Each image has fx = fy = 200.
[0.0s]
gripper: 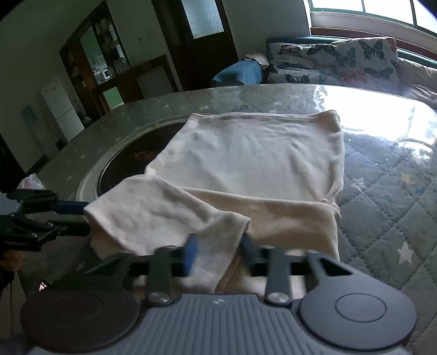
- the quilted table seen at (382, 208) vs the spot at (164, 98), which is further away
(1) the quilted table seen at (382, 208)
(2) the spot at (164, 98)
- (2)
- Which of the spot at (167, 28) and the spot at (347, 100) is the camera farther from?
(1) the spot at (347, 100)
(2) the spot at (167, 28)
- (2)
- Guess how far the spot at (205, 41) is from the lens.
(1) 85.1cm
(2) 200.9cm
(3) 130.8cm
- (2)
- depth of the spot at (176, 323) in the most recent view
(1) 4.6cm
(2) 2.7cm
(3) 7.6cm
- (1)
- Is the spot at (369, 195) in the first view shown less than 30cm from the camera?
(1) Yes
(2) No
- (1)
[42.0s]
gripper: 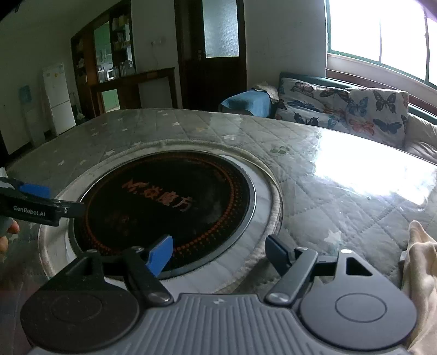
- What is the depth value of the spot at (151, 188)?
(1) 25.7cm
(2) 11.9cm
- (1)
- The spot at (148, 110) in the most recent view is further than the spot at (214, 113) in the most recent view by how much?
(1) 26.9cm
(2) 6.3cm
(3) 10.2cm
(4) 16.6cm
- (3)
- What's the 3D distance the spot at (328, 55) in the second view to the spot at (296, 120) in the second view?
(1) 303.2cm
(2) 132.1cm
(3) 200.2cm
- (2)
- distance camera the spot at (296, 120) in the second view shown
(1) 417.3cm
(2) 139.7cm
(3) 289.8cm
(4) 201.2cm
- (2)
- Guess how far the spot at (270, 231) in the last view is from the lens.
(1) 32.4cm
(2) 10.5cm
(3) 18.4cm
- (3)
